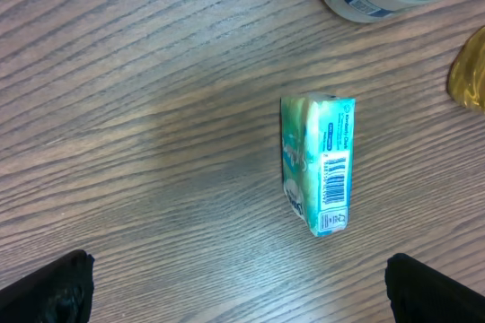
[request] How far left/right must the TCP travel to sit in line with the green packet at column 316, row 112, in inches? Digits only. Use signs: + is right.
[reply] 1.3
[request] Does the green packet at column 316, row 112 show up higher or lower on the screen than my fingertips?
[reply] higher
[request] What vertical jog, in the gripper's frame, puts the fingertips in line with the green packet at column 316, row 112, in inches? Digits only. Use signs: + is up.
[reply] 1.3
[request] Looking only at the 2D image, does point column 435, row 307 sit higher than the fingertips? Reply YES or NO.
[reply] NO
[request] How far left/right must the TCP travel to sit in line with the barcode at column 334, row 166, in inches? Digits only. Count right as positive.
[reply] 1.8
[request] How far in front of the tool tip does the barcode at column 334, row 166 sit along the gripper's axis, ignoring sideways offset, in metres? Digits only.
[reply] 0.066
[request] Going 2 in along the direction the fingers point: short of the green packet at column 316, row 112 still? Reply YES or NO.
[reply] YES
